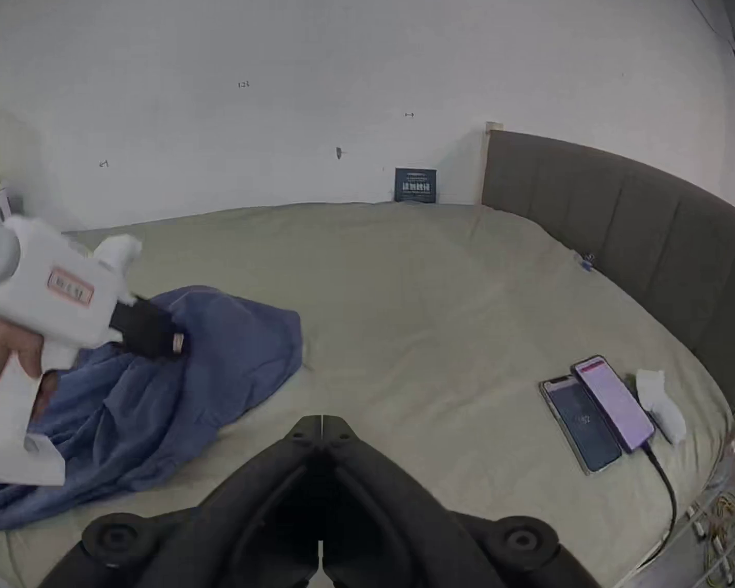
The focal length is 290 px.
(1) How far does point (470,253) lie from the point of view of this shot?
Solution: Roughly 649mm
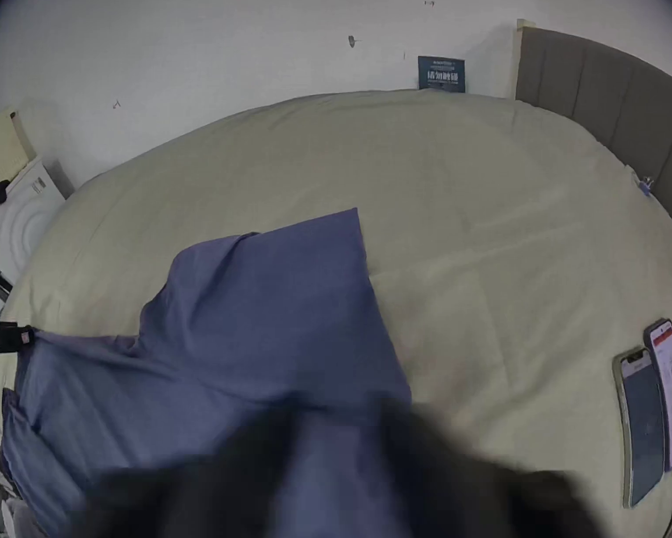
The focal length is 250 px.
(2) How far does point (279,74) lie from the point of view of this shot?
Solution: Roughly 674mm
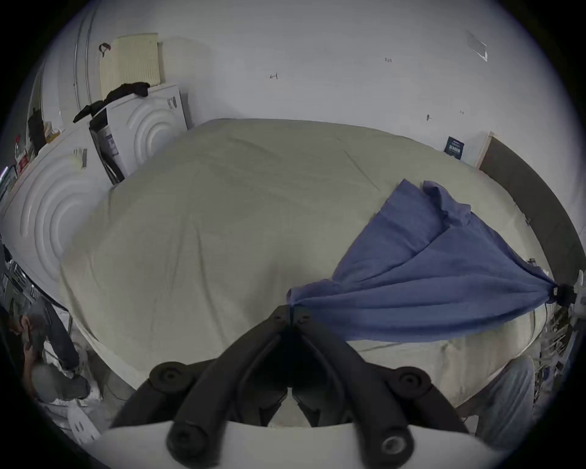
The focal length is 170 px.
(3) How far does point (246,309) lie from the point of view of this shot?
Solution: Roughly 192mm
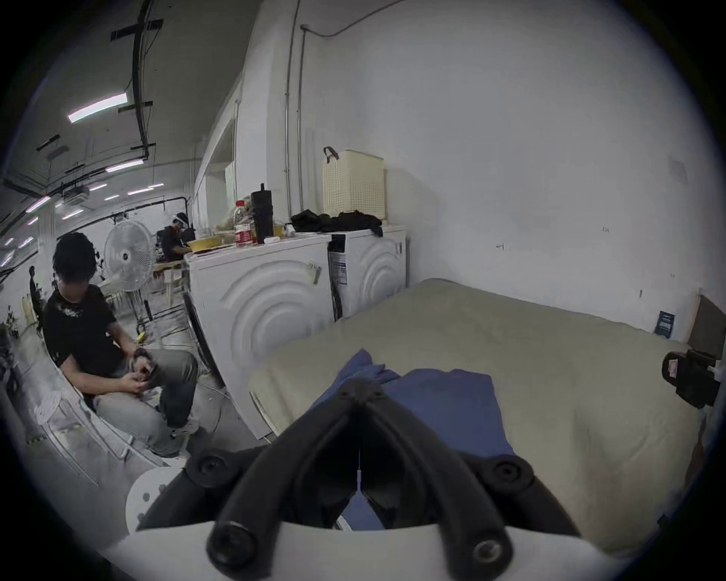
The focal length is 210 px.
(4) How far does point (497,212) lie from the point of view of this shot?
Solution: Roughly 1029mm
